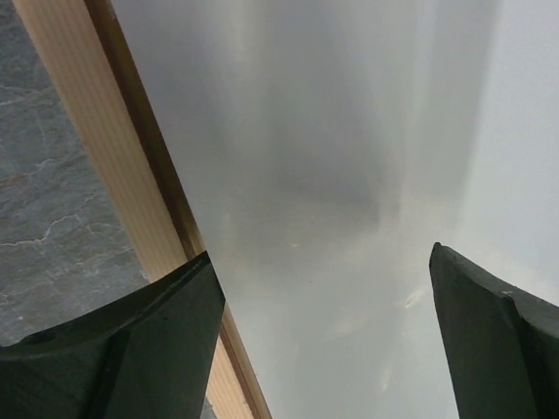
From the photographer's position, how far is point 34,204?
0.510 feet

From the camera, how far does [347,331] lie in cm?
19.8

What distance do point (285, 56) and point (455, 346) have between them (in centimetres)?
10.2

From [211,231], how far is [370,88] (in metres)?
0.077

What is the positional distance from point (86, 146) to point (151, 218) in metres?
0.029

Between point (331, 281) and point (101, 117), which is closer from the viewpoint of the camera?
point (101, 117)

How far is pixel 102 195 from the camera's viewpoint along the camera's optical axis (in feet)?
0.516

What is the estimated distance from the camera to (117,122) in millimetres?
129

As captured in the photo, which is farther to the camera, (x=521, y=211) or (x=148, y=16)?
(x=521, y=211)

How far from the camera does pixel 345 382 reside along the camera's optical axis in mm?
216

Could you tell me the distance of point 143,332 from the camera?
88mm

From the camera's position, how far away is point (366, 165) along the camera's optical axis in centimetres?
15.7

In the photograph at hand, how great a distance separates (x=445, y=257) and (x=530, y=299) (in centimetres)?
3.9

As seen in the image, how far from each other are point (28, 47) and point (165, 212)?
0.061 m

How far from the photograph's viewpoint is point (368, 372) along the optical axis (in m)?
0.217

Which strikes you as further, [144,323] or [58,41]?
[58,41]

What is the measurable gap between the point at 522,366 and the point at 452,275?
0.151 ft

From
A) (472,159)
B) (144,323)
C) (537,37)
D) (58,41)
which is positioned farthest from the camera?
(472,159)

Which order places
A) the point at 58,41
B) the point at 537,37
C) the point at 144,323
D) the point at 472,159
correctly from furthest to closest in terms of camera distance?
the point at 472,159 → the point at 537,37 → the point at 58,41 → the point at 144,323

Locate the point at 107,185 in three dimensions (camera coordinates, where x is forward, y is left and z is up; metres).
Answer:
(0.137, 0.052, 0.008)

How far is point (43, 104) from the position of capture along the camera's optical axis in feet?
0.456

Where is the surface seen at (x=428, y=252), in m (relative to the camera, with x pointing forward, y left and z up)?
(0.183, -0.067, -0.019)

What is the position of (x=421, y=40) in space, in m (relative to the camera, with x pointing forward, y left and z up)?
(0.137, -0.048, 0.057)
